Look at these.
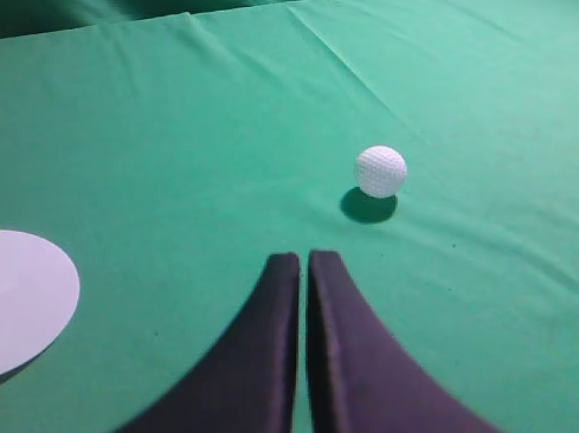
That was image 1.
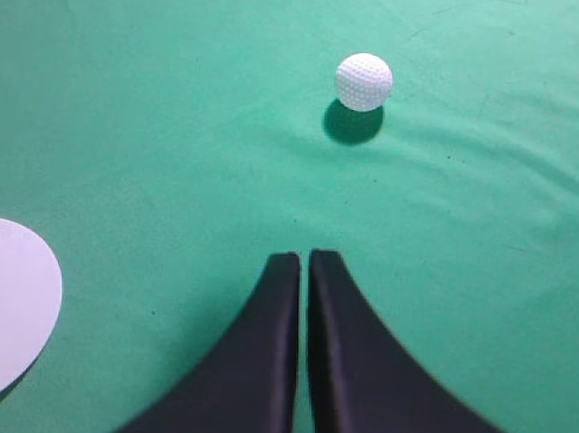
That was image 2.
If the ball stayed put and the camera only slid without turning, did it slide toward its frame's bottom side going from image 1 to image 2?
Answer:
yes
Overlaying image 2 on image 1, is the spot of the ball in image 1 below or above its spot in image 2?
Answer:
below
